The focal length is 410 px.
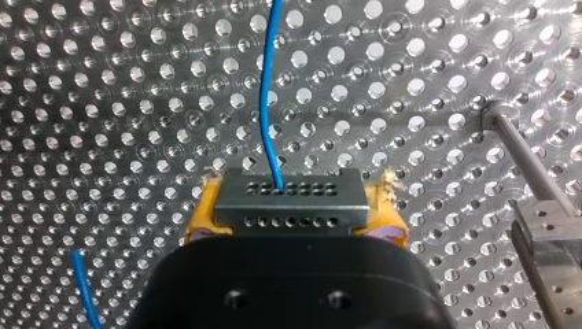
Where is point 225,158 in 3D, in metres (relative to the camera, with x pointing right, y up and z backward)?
(-0.040, 0.007, -0.259)

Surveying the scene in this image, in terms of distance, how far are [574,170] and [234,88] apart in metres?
0.189

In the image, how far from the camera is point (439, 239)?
9.83 inches

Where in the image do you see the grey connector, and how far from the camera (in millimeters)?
[288, 199], 113 millimeters

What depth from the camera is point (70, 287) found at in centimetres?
34.5

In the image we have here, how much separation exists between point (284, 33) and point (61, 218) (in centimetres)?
22.7

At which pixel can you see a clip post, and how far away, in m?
(542, 226), 0.111 m

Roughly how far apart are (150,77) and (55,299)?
0.238m

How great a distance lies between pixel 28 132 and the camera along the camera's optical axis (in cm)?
28.4

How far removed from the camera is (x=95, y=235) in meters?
0.312

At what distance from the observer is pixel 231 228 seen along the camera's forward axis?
0.380ft

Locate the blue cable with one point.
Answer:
(266, 88)

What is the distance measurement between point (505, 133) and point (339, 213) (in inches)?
4.69

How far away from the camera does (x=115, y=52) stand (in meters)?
0.245

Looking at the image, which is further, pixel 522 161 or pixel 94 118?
pixel 94 118

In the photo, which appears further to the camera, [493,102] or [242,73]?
[242,73]

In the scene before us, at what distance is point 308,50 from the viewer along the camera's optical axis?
0.721 feet

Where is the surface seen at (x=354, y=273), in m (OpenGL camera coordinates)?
(0.012, -0.019, -0.075)

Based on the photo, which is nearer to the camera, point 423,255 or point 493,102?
point 493,102

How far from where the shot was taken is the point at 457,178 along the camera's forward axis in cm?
23.2
